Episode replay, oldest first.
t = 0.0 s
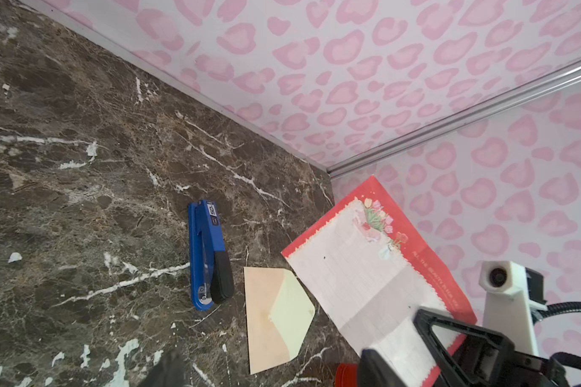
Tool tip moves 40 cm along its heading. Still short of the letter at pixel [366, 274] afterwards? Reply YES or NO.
NO
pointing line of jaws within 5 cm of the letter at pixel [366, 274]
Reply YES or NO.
NO
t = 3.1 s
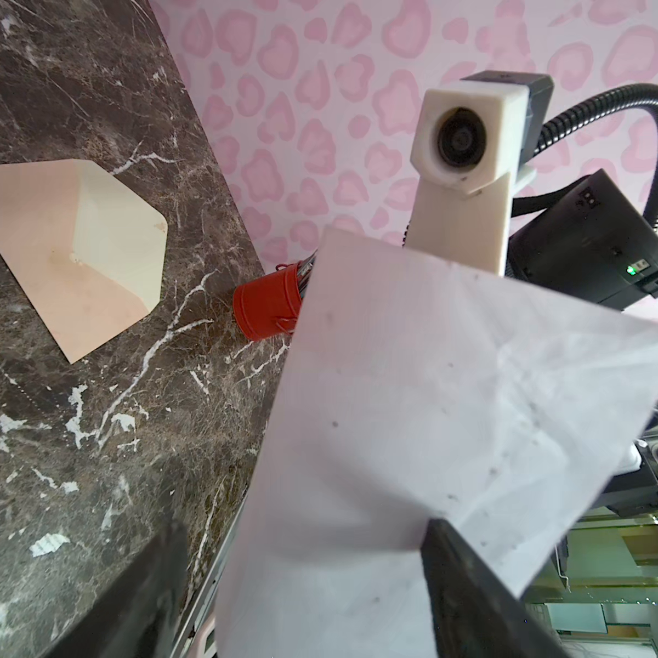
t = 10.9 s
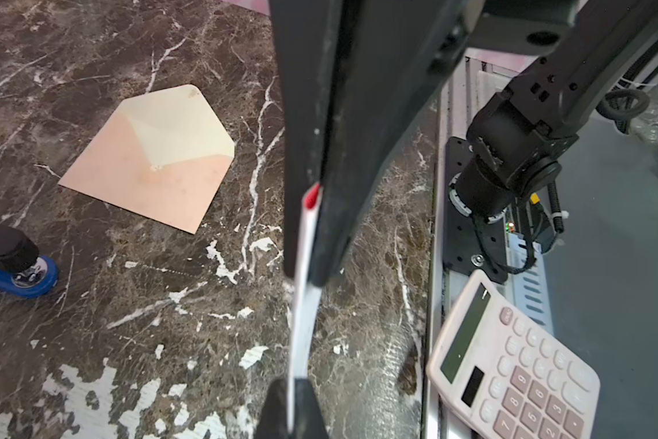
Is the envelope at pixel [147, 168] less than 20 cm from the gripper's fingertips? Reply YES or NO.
NO
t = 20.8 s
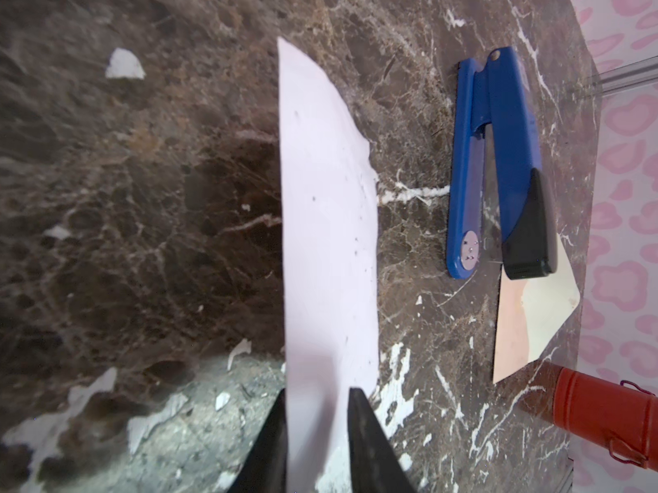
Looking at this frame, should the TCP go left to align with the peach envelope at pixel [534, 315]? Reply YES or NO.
NO
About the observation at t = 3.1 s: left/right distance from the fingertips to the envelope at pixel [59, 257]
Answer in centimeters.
Left: 21.8 cm
